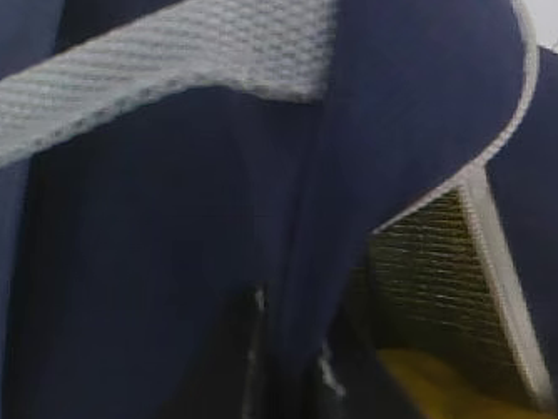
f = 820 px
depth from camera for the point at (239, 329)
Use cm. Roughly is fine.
10 cm
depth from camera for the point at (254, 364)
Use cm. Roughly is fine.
10 cm
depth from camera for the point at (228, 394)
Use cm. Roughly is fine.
9 cm
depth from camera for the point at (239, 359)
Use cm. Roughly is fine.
10 cm
